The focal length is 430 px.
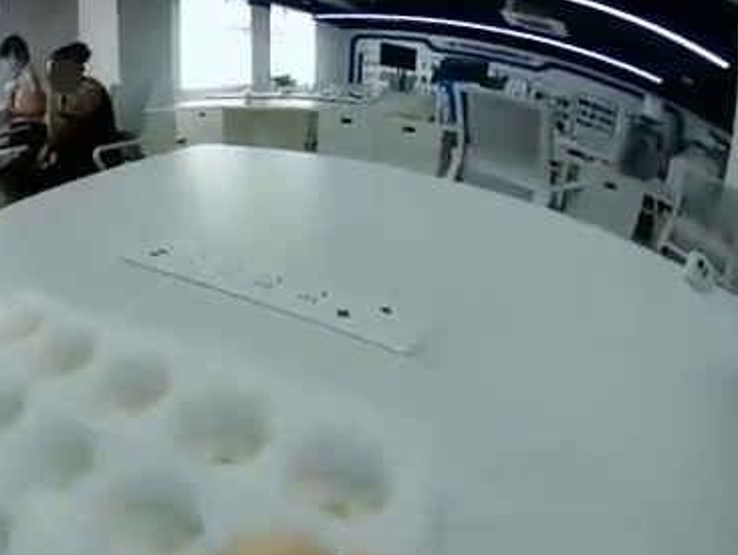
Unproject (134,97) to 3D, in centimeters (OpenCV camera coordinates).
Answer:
(-114.4, -101.6, 185.1)

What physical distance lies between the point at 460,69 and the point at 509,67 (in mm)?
2648

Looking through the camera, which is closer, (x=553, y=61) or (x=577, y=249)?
(x=577, y=249)

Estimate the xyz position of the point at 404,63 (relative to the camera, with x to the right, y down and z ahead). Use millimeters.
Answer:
(605, -2898, 5224)

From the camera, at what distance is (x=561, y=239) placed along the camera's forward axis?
1.953 feet

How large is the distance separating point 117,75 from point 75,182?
11.483 ft

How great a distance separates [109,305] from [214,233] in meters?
0.17

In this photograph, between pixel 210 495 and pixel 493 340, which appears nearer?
pixel 210 495

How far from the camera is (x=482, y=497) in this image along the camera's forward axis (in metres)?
0.17

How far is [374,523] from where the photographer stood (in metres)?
0.13

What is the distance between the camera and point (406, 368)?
0.845ft

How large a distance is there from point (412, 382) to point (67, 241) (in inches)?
16.24

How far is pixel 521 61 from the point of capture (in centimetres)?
661.4

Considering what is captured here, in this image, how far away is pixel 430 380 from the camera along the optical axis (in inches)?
9.84

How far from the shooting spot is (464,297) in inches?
14.09

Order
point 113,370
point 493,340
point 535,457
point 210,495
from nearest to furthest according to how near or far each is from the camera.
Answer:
point 210,495 → point 113,370 → point 535,457 → point 493,340

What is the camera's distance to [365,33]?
6.88 metres
